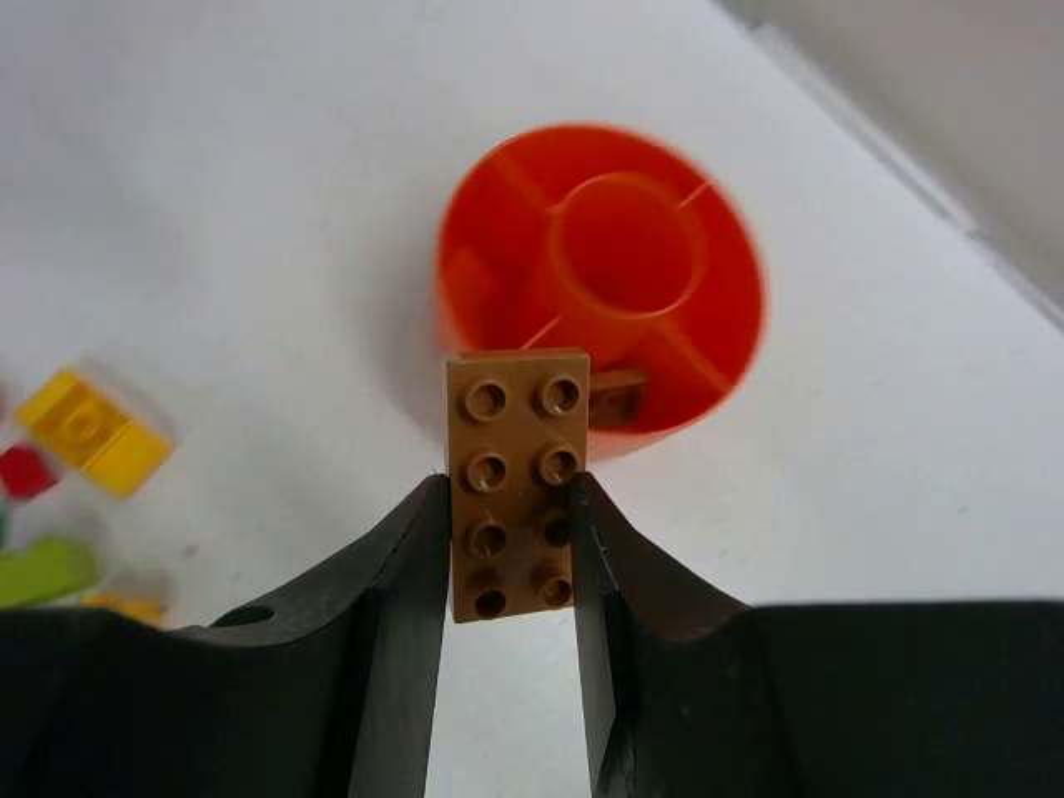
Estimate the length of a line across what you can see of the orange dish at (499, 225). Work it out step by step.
Physical size ≈ 14.7 cm
Edge pixels: (469, 173), (737, 384)
Apparent size = √((737 − 469)² + (384 − 173)²) = 341 px
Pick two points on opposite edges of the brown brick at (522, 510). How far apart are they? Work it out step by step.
Physical size ≈ 6.2 cm
Edge pixels: (522, 351), (522, 614)
Apparent size = 614 − 351 = 263 px
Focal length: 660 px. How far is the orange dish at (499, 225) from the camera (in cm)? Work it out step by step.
Depth = focal length × physical size ÷ apparent size = 660 × 14.7 ÷ 341 = 28.5 cm
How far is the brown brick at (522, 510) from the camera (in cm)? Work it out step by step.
Depth = focal length × physical size ÷ apparent size = 660 × 6.2 ÷ 263 = 15.6 cm
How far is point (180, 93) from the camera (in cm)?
36.4
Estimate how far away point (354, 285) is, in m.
0.357
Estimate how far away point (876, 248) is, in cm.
44.4
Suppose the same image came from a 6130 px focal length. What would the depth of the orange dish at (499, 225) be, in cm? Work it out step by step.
Depth = focal length × physical size ÷ apparent size = 6130 × 14.7 ÷ 341 = 264.3 cm
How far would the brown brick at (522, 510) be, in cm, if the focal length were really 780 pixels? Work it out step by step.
Depth = focal length × physical size ÷ apparent size = 780 × 6.2 ÷ 263 = 18.4 cm
